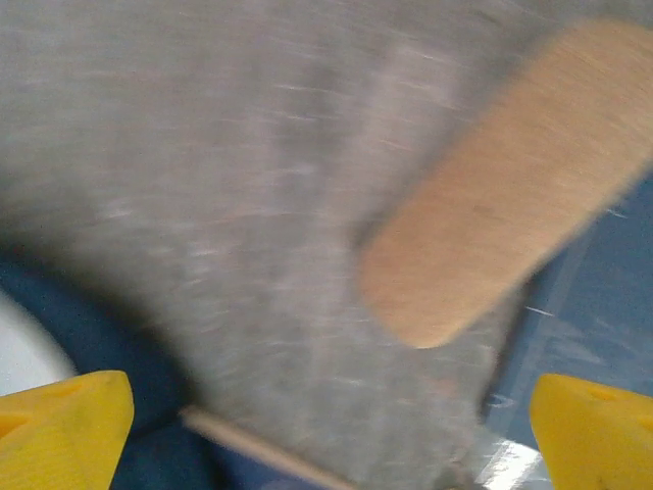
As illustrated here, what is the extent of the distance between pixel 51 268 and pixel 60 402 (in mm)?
268

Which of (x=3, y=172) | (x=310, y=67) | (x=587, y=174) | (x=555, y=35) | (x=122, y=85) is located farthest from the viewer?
(x=3, y=172)

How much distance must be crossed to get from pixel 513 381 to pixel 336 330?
97 millimetres

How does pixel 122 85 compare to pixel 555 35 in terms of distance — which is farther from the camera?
pixel 122 85

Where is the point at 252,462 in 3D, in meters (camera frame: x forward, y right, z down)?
(0.253, -0.050, 0.142)

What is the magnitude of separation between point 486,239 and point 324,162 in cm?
9.6

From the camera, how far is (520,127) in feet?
0.518

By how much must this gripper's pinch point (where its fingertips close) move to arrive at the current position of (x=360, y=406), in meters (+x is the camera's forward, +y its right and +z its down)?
(0.141, 0.017, 0.062)

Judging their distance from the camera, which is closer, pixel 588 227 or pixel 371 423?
pixel 588 227

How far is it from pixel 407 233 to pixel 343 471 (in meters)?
0.161

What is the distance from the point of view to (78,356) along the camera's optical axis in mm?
233

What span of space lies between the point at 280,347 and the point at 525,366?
0.449 feet

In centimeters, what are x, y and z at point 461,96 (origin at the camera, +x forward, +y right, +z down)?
(19.4, 6.4, -7.1)

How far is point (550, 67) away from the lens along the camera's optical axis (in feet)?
0.506

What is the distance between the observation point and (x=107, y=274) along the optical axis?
0.909ft

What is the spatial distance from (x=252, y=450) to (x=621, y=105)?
0.266 metres

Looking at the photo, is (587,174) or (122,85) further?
(122,85)

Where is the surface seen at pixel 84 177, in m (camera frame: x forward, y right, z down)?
(0.270, -0.169, -0.044)

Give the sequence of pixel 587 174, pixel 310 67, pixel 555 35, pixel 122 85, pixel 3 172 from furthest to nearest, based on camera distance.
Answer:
pixel 3 172 > pixel 122 85 > pixel 310 67 > pixel 555 35 > pixel 587 174

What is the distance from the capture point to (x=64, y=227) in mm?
282

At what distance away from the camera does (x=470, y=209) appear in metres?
0.168

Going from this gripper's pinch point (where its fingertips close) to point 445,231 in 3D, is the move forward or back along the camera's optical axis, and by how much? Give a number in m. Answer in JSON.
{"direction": "forward", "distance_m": 0.080}

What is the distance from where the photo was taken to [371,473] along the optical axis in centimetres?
23.9

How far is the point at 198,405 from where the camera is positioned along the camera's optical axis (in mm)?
270

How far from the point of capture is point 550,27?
0.179 m

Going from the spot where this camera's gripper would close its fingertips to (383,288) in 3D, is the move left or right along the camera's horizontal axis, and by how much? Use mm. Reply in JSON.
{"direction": "right", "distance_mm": 25}

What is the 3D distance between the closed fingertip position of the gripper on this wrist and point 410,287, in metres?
0.099
